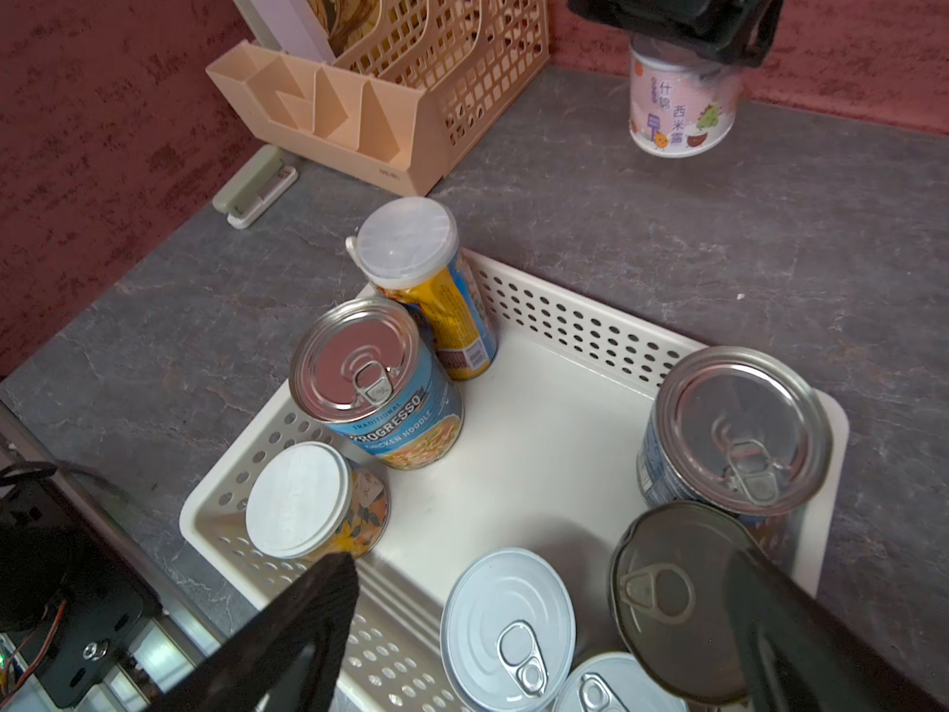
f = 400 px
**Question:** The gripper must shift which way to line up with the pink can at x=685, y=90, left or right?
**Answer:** Right, judging by the image.

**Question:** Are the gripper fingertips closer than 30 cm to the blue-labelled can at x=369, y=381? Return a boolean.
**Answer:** true

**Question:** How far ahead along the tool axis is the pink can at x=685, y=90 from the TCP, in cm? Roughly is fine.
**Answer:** Still 26 cm.

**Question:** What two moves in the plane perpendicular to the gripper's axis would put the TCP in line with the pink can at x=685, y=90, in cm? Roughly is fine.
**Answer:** It's 10 cm right and 11 cm up in the gripper's frame.

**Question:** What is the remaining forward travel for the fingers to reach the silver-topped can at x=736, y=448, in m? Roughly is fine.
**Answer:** 0.10 m ahead.

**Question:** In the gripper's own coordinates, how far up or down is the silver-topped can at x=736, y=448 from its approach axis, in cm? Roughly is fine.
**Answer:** The gripper should go 5 cm down.

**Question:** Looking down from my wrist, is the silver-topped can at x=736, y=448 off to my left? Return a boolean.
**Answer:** false

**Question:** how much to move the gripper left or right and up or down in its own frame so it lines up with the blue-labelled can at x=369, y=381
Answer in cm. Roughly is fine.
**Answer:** You'd move 11 cm left and 4 cm down.

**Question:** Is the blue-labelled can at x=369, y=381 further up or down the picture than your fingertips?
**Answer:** The blue-labelled can at x=369, y=381 is further up in the picture.

